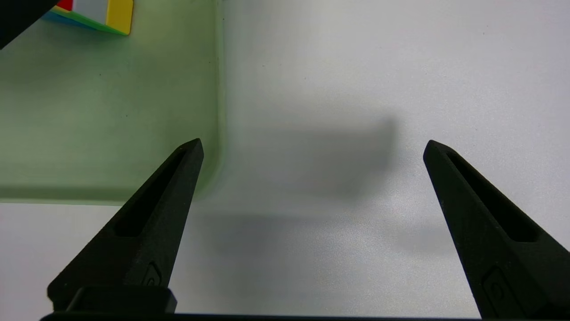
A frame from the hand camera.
1. Need to know if the spot at pixel (355,300) is further from the camera than the spot at pixel (395,17). (yes/no)
yes
2. Next: the spot at pixel (15,125) or the spot at pixel (531,34), which is closer to the camera?
spot at pixel (531,34)
3. Depth to the spot at pixel (290,152), please. Give it in cm. No need to be exact. Leave out the unit.
16
4. Measure how far the spot at pixel (395,17) and the spot at pixel (413,86) are from each other. Give it in cm. No need to be exact. Leave out the unit.
4
5. distance camera the spot at pixel (170,141)
Give it in cm. No need to be exact. Leave out the unit.
16
6. Tell me the distance from the viewpoint to the spot at pixel (413,86). Give it in cm. No need to be exact. Leave out the unit.
15
